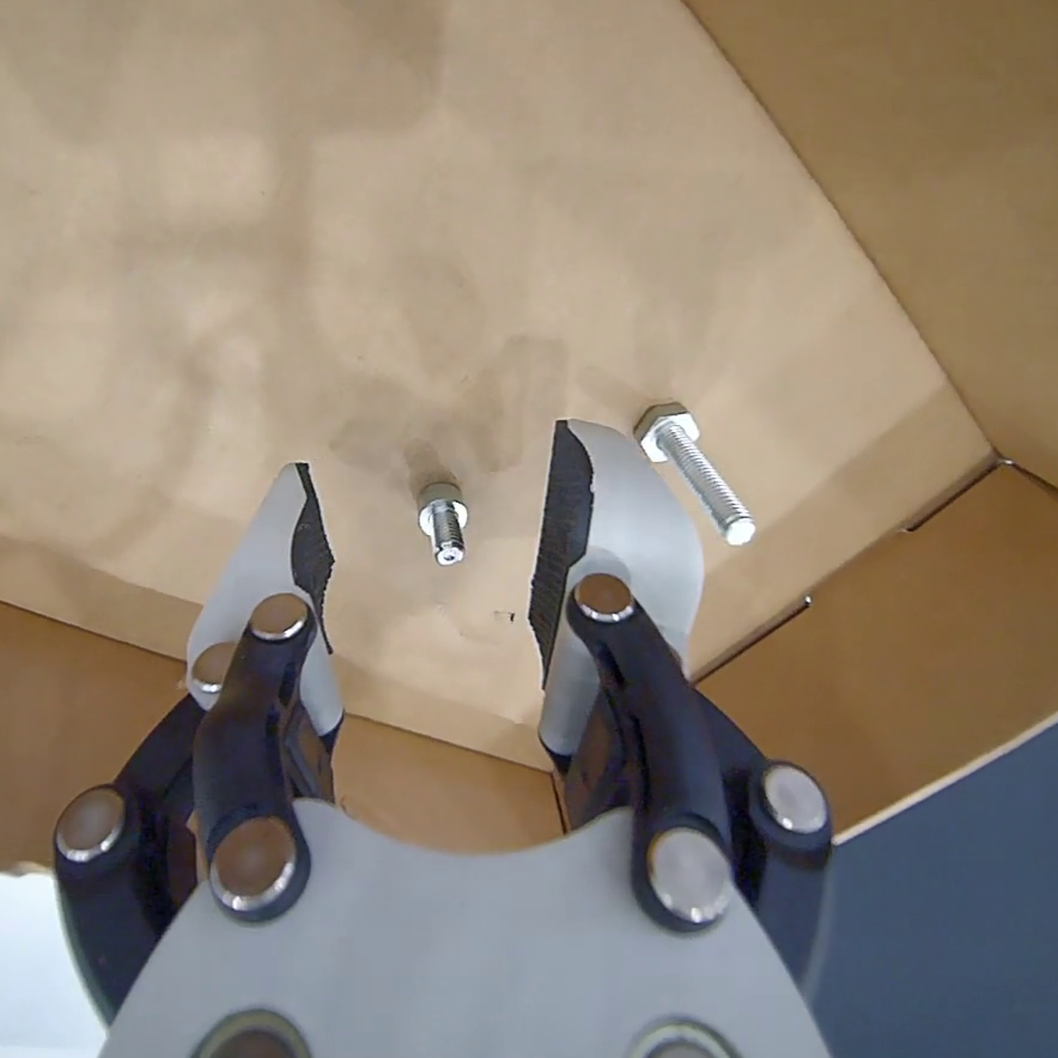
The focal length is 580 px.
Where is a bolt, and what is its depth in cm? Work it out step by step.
Location: (442, 522)
Edge pixels: (442, 480), (442, 565)
Apparent span = 565 - 480 = 85 px
Real span ≈ 2.1 cm
Distance = focal length * real span / apparent span = 580 * 2.1 / 85 = 14.3 cm
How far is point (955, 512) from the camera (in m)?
0.170
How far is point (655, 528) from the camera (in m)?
0.094
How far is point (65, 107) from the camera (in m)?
0.092
